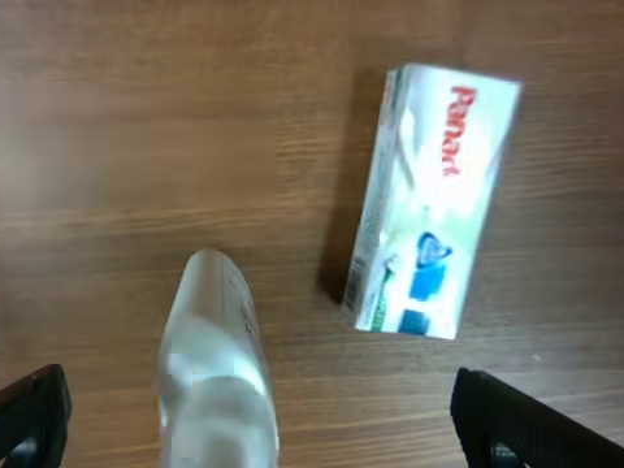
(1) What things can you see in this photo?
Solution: a small box, a pale shiny cylindrical object, a wooden surface, black gripper fingers
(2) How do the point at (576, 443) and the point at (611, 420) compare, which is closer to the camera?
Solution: The point at (576, 443)
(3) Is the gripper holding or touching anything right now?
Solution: nothing, as far as I can see
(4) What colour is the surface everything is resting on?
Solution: The surface is brown.
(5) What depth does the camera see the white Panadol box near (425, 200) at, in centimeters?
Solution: 18.9 cm
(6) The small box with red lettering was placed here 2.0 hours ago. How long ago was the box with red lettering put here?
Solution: It was put here 2.0 hours ago.
